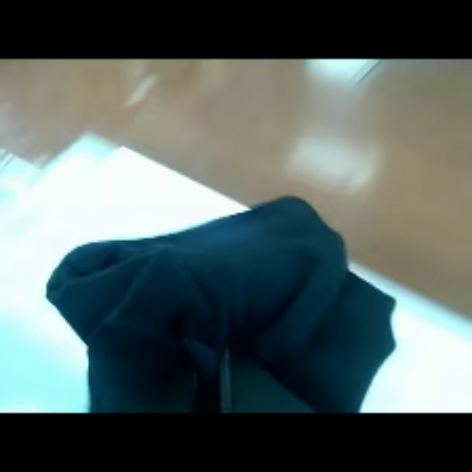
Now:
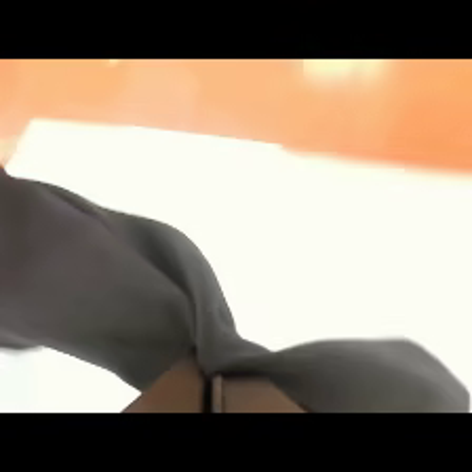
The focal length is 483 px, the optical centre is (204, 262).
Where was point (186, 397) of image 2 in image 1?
on the gripper
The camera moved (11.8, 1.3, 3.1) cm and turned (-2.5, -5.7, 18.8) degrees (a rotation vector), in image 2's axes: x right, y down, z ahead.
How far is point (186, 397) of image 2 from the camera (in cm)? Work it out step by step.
Same point in image 1: it moves with the camera, so can't triangulate
Depth ≈ 14.1 cm
